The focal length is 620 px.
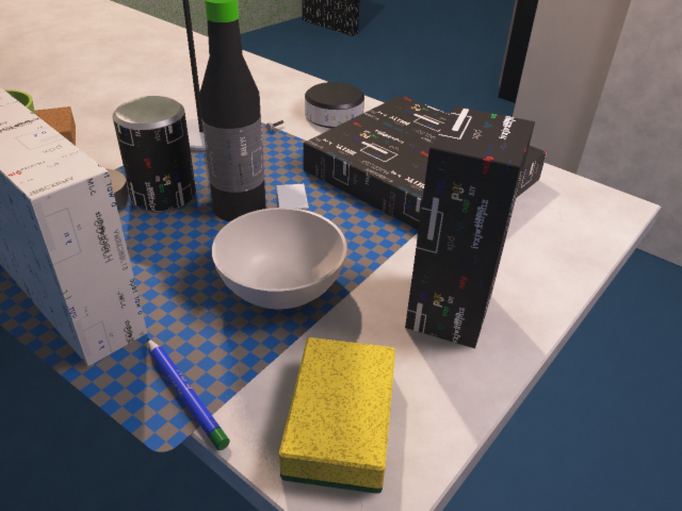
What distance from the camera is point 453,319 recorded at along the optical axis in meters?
0.536

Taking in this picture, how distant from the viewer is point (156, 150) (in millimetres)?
640

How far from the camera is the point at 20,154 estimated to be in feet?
1.496

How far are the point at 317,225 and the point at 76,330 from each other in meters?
0.242

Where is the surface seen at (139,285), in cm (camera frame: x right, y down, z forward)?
(-19.6, 3.0, 59.8)

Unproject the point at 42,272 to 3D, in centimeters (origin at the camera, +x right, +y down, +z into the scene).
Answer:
(-23.6, 1.3, 48.6)

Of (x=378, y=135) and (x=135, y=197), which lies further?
(x=378, y=135)

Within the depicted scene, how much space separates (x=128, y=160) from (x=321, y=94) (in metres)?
0.316

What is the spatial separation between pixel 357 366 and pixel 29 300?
322mm

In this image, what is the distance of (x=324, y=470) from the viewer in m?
0.426

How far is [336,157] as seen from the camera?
2.365 feet

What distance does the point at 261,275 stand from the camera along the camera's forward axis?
0.609 meters

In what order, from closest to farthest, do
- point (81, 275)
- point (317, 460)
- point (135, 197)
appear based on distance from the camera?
point (317, 460) → point (81, 275) → point (135, 197)

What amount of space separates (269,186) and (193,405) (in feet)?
1.085

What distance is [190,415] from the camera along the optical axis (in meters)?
0.483

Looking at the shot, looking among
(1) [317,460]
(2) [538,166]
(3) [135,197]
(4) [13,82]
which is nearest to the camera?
(1) [317,460]

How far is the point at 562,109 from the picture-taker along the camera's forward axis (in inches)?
85.53

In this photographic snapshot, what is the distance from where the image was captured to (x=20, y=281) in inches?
22.61

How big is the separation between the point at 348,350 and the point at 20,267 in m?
0.300

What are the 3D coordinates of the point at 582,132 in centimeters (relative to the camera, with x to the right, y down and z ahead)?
(85.0, -43.3, 216.6)

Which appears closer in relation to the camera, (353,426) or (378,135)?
(353,426)

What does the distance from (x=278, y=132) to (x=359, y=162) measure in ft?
0.598
